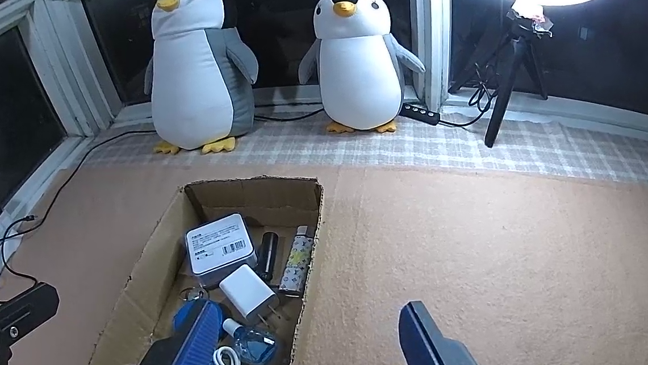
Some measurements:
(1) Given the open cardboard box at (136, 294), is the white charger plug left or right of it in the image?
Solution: right
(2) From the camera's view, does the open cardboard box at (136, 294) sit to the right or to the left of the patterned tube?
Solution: left
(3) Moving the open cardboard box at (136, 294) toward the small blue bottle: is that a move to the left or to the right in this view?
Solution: right
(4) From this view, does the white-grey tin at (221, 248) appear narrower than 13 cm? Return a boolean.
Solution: true
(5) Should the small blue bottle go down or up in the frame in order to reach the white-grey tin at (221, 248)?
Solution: up
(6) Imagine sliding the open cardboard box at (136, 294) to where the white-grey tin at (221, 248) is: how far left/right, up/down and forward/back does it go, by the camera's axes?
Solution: 8 cm to the right / 4 cm up / 4 cm forward
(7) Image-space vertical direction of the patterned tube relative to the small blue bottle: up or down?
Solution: up
